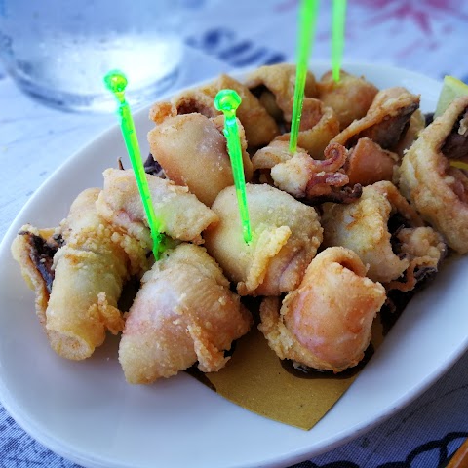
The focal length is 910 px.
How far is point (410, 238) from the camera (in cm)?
32.8
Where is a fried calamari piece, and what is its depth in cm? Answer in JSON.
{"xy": [85, 282], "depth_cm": 30.3}
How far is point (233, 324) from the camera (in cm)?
30.3
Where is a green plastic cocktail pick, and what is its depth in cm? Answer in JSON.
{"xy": [136, 156], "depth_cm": 29.5}
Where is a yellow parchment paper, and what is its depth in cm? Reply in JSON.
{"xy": [280, 384], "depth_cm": 29.8}
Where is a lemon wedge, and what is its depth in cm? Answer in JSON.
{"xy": [443, 104], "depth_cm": 37.1}
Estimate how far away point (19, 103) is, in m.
0.47
